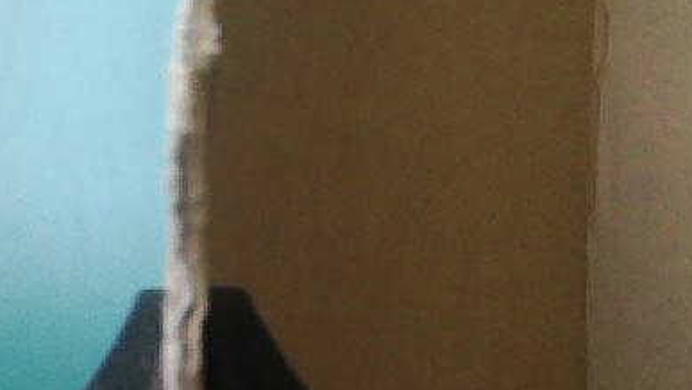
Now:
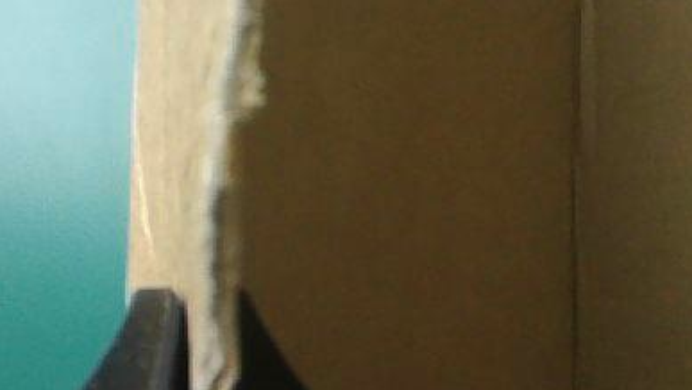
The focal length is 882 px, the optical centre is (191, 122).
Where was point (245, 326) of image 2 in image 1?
on the gripper
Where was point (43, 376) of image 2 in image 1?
out of view
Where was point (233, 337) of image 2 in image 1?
on the gripper
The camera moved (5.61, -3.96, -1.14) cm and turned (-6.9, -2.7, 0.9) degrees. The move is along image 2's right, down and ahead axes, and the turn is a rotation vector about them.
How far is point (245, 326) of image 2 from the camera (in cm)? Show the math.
Same point in image 1: it moves with the camera, so can't triangulate
Estimated depth ~ 10.4 cm
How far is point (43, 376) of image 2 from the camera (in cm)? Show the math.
Same point in image 1: out of view, so can't triangulate
Estimated depth ~ 43.4 cm
